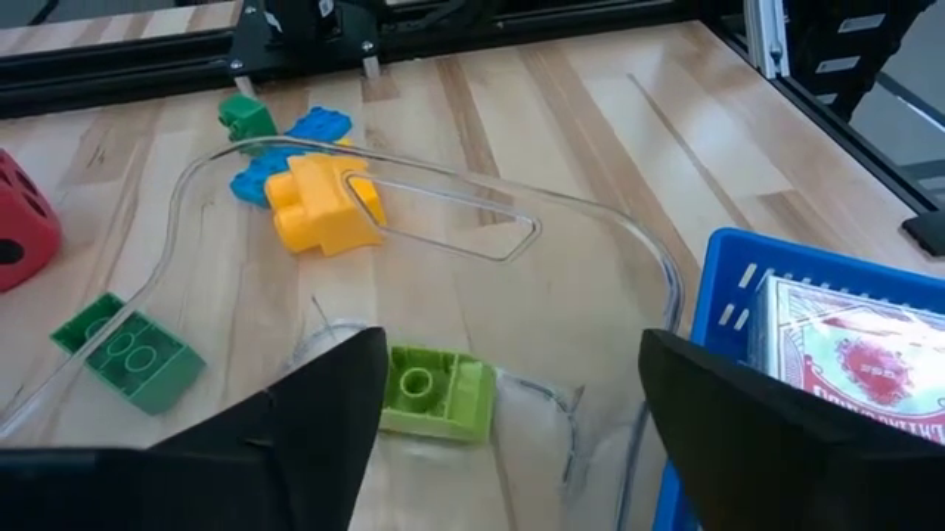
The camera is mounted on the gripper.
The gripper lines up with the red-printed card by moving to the right.
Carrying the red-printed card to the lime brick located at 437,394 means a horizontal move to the left in the frame.
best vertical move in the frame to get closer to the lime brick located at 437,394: down
